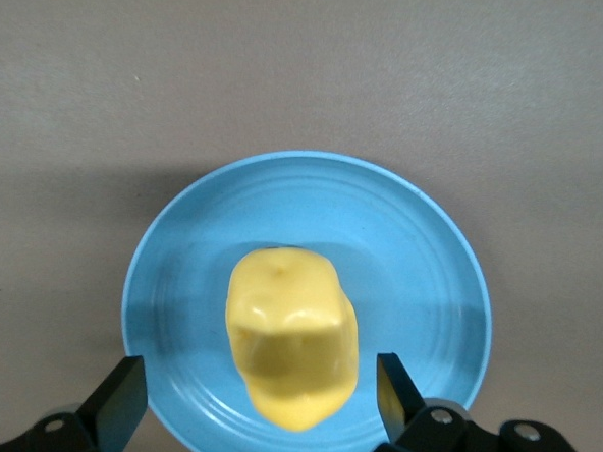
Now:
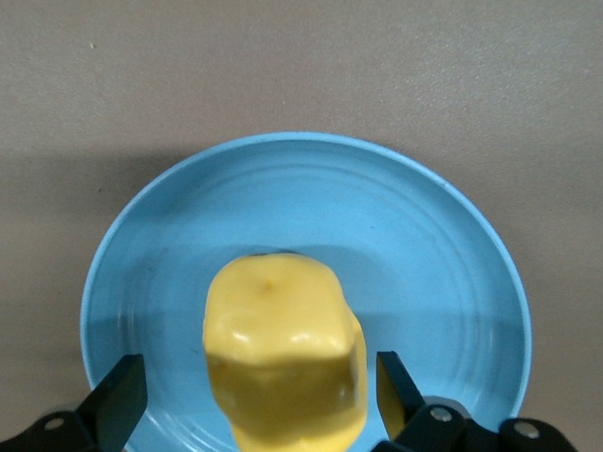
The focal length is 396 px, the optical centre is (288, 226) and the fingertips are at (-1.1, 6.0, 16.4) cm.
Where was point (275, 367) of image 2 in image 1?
[284, 334]
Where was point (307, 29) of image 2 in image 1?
[311, 67]
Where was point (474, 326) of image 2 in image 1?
[447, 311]
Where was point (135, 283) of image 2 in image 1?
[167, 273]
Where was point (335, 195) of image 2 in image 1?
[334, 202]
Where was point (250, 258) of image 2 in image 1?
[264, 250]
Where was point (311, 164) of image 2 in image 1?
[314, 176]
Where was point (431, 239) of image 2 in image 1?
[411, 239]
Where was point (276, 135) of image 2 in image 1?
[286, 153]
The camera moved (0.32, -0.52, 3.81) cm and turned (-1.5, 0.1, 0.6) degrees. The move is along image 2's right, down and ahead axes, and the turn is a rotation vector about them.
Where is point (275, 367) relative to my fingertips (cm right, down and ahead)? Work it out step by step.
Match in image 1: (284, 334)
Lens distortion: small
Without the rotation = (284, 334) rotated by (1.5, -0.1, -0.6) degrees = (284, 323)
Parallax in y = 323 - 367 = -44 px
Pixels from centre = 323 - 226 = 97 px
Depth = (focal length · move down - pixels from centre · move ahead) / parallax = (396 · (-0.52) - 97 · 3.81) / (-44) = (-205.92 - 369.57) / (-44) = -575.49 / (-44) = 13.1 cm
Right of the camera = (x - centre x) · depth / focal length = (275 - 288) · 13.1 / 396 = -0.4 cm
Down from the camera = (y - centre y) · depth / focal length = (367 - 226) · 13.1 / 396 = 4.7 cm
Offset = (right, down, depth) - fingertips = (-0.4, 4.7, 13.1) - (-1.1, 6.0, 16.4) = (0.7, -1.3, -3.3) cm
Is that point where the fingertips would close? maybe
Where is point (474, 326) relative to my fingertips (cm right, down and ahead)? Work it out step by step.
Match in image 1: (447, 311)
Lens distortion: small
Without the rotation = (447, 311) rotated by (1.5, -0.1, -0.6) degrees = (446, 299)
Parallax in x = 446 - 474 = -28 px
Pixels from centre = 446 - 288 = 158 px
Depth = (focal length · move right - pixels from centre · move ahead) / parallax = (396 · 0.32 - 158 · 3.81) / (-28) = (126.72 - 601.98) / (-28) = -475.26 / (-28) = 17.0 cm
Right of the camera = (x - centre x) · depth / focal length = (474 - 288) · 17.0 / 396 = 8.0 cm
Down from the camera = (y - centre y) · depth / focal length = (326 - 226) · 17.0 / 396 = 4.3 cm
Offset = (right, down, depth) - fingertips = (8.0, 4.3, 17.0) - (-1.1, 6.0, 16.4) = (9.1, -1.7, 0.6) cm
Is that point where the fingertips would close? no
